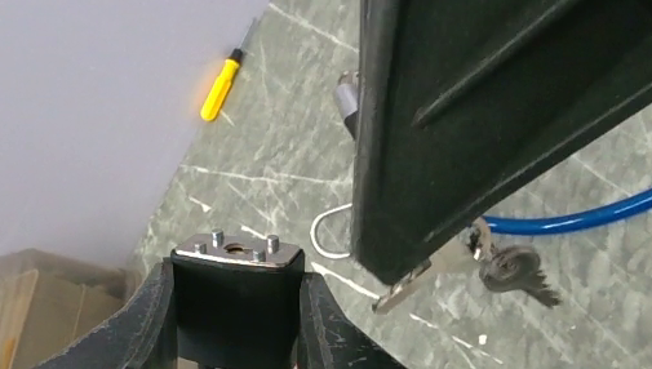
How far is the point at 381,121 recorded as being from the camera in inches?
4.52

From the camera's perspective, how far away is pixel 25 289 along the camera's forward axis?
41.0 centimetres

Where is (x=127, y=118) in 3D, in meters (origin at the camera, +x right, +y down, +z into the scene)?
(-0.237, -0.079, 0.648)

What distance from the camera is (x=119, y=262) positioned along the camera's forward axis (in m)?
0.688

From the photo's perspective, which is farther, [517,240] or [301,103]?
[301,103]

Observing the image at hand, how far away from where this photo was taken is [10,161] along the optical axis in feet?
1.858

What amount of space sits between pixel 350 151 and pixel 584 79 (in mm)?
444

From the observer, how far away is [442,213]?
121mm

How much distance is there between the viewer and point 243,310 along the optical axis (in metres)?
0.136

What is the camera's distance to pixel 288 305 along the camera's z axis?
0.135 meters

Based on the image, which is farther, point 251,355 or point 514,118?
point 251,355

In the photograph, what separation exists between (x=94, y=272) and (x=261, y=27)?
1.330 ft

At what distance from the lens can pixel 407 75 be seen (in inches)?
4.44

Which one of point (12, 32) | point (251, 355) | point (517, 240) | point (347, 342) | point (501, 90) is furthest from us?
point (12, 32)

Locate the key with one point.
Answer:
[409,280]

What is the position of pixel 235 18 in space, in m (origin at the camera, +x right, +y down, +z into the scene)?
(-0.118, -0.212, 0.719)

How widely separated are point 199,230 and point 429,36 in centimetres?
55.9
